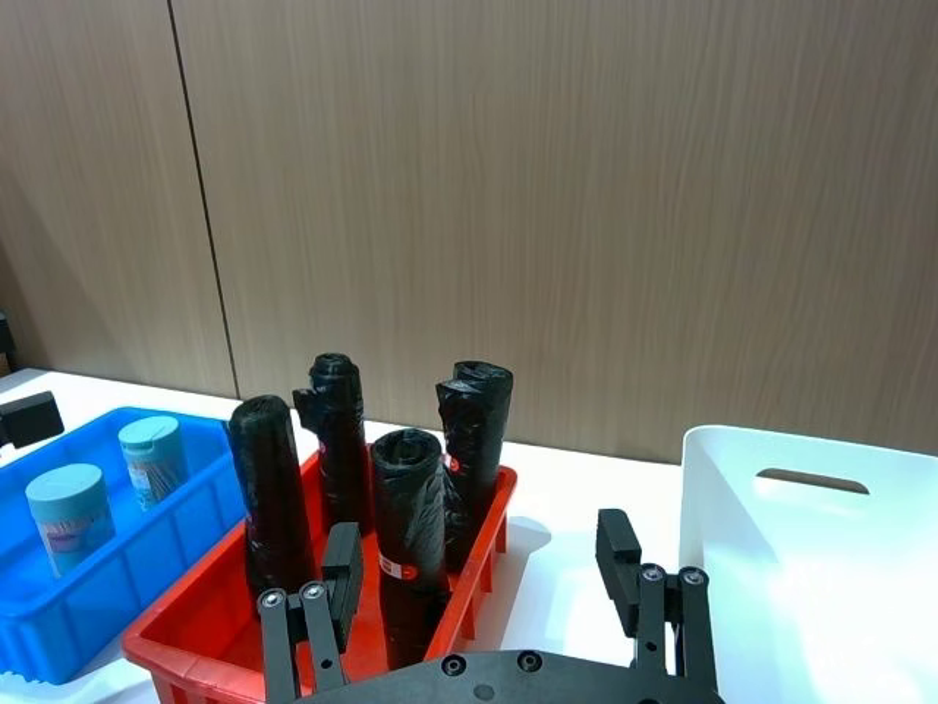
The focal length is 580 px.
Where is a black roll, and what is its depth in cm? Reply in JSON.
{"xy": [405, 455], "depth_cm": 33.4}
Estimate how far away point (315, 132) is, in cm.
60.3
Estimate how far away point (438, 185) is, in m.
0.585
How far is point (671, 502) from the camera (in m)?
0.562
